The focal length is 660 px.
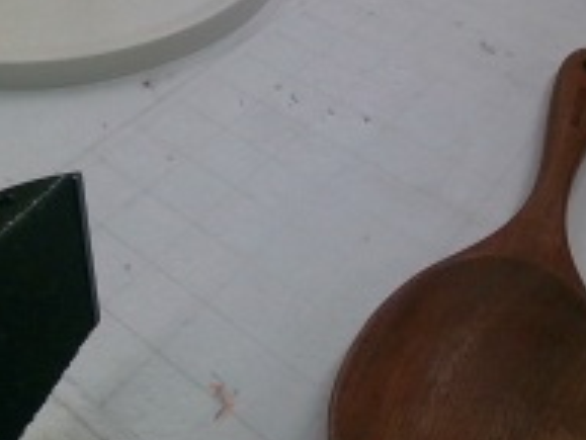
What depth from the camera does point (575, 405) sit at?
0.167m

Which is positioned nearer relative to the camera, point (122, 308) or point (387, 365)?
point (387, 365)

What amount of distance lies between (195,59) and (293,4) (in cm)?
5.9

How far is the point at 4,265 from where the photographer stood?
0.078 metres

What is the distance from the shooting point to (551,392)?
0.169 metres

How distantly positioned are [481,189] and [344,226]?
5.1 centimetres

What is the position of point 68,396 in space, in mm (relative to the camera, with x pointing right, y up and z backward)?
(-59, -46, -183)

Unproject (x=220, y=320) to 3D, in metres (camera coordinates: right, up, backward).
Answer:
(-0.021, -0.029, -0.197)

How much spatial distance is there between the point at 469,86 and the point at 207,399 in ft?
0.531

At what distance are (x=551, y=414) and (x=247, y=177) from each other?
0.404ft

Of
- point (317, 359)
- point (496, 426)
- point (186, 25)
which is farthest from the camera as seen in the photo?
point (186, 25)

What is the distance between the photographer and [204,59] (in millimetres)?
275

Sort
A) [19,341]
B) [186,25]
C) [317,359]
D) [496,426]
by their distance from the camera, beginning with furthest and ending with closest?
[186,25]
[317,359]
[496,426]
[19,341]

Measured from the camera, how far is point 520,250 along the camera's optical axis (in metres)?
0.195

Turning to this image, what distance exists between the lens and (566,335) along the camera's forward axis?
0.582 ft

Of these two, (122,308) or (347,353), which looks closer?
(347,353)

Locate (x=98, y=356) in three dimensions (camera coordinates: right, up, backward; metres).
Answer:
(-0.053, -0.037, -0.190)

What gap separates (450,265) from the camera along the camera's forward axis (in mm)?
193

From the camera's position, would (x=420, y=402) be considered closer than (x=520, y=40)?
Yes

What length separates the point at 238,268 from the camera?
0.684 ft

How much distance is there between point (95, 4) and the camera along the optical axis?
0.924 feet

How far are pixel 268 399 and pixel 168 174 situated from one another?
90mm

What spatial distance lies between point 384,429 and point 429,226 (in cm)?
7.6
